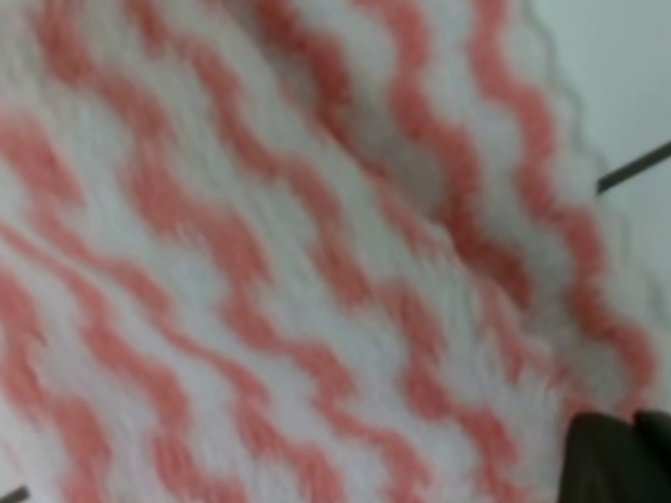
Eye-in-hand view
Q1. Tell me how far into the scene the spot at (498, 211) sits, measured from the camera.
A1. About 16 cm

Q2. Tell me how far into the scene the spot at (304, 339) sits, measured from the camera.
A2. About 15 cm

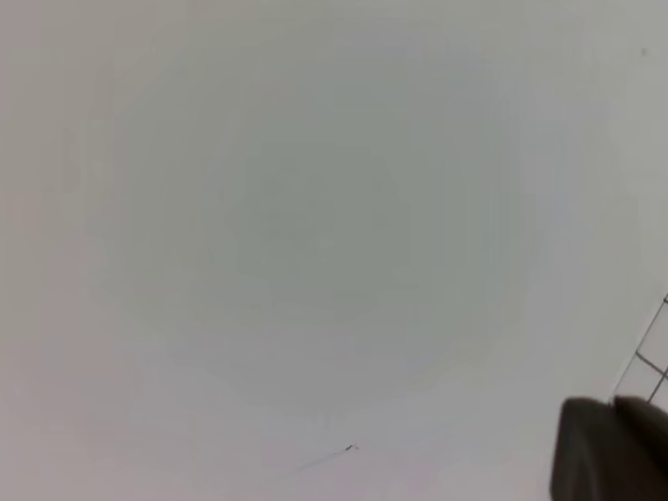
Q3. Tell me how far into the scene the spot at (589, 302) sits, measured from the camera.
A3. About 50 cm

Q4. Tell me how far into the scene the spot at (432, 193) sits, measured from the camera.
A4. About 43 cm

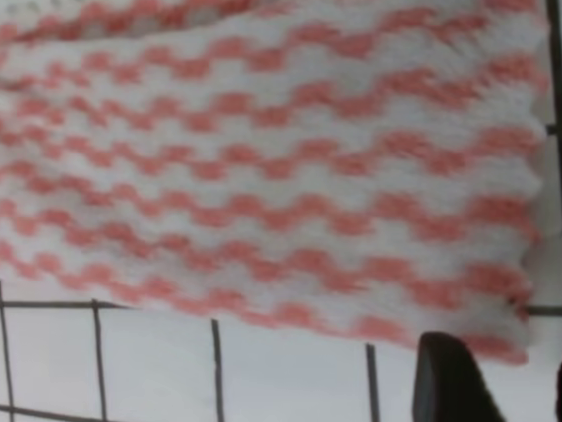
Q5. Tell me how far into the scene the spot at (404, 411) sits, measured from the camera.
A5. About 16 cm

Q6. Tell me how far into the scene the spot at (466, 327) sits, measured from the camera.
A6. About 15 cm

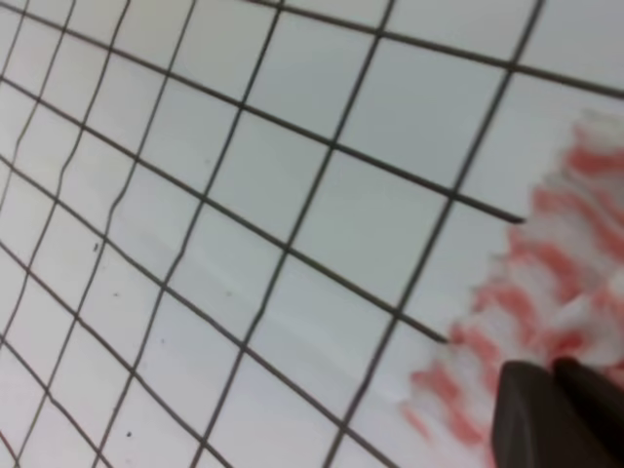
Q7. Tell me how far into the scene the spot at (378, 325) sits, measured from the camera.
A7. About 19 cm

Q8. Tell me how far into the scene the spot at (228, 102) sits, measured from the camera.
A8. About 23 cm

